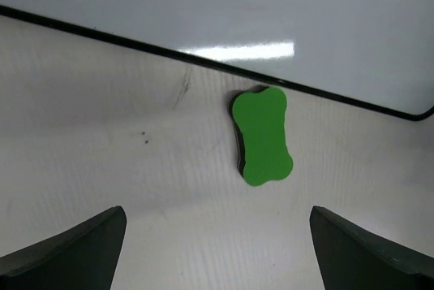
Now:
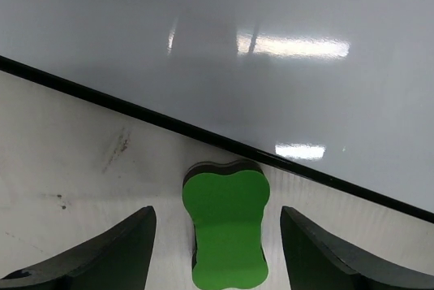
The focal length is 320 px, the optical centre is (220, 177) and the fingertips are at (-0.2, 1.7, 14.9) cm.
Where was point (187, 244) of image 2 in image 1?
[232, 158]
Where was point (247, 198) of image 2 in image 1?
[273, 109]
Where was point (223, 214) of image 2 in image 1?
[258, 123]
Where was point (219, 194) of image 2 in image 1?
[254, 109]
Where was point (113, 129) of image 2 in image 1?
[178, 77]
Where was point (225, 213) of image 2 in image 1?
[259, 123]
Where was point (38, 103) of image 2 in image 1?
[128, 65]
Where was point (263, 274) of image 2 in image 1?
[290, 166]
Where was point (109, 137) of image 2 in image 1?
[176, 83]
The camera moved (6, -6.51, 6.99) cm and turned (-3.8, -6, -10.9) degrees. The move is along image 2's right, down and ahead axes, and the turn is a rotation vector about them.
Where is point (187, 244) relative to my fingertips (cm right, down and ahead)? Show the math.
Same point in image 1: (232, 158)
Lens distortion: small
With the camera's turn undone = (232, 158) rotated by (3.8, 6, 10.9) degrees = (271, 142)
Shift in y = 142 - 244 = -102 px
Pixels from centre = 142 - 177 = -35 px
Depth = (focal length * move down - pixels from centre * move ahead) / shift = (320 * (-6.51) - (-35) * 6.99) / (-102) = (-2083.2 - (-244.65)) / (-102) = -1838.55 / (-102) = 18.0 cm
Right of the camera = (x - centre x) * depth / focal length = (187 - 220) * 18.0 / 320 = -1.9 cm
Down from the camera = (y - centre y) * depth / focal length = (244 - 177) * 18.0 / 320 = 3.8 cm
From the fingertips = (right, down, depth) - fingertips = (-1.9, 3.8, 18.0) - (-0.2, 1.7, 14.9) = (-1.7, 2.1, 3.1) cm
If I closed now, would that point be between the fingertips? no
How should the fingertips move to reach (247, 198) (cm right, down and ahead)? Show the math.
Same point in image 1: (273, 109)
Lens distortion: small
With the camera's turn undone = (273, 109) rotated by (3.8, 6, 10.9) degrees = (324, 100)
Shift in y = 100 - 198 = -98 px
Pixels from centre = 100 - 177 = -77 px
Depth = (focal length * move down - pixels from centre * move ahead) / shift = (320 * (-6.51) - (-77) * 6.99) / (-98) = (-2083.2 - (-538.23)) / (-98) = -1544.97 / (-98) = 15.8 cm
Right of the camera = (x - centre x) * depth / focal length = (247 - 220) * 15.8 / 320 = 1.3 cm
Down from the camera = (y - centre y) * depth / focal length = (198 - 177) * 15.8 / 320 = 1.0 cm
From the fingertips = (right, down, depth) - fingertips = (1.3, 1.0, 15.8) - (-0.2, 1.7, 14.9) = (1.5, -0.7, 0.9) cm
If I closed now, would that point be between the fingertips? maybe
